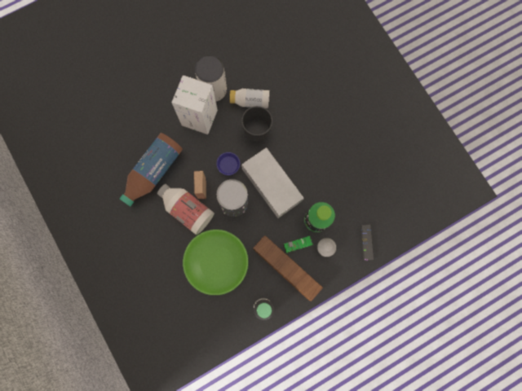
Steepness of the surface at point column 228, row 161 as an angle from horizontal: 1 degree
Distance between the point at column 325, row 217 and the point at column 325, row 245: 0.099 metres
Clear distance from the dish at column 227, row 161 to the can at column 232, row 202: 0.034 metres
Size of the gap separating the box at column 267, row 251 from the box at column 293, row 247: 0.007 metres
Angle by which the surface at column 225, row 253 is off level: 1 degree
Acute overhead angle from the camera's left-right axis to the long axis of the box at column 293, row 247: 17 degrees
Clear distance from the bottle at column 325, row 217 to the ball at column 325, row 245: 0.019 metres
